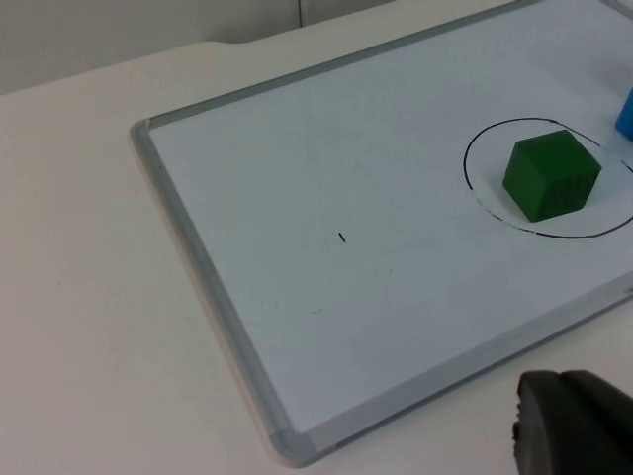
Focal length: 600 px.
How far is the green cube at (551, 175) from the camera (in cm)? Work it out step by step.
Physical size ≈ 6.7 cm
Opposite edges: (541, 135), (562, 214)
Size in pixels = √((562 - 541)² + (214 - 135)²) = 82 px
Depth = focal length · physical size / size in pixels = 600 · 6.7 / 82 = 49.0 cm
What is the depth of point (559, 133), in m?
0.508
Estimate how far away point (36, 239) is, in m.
0.523
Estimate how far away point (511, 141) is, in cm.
57.9
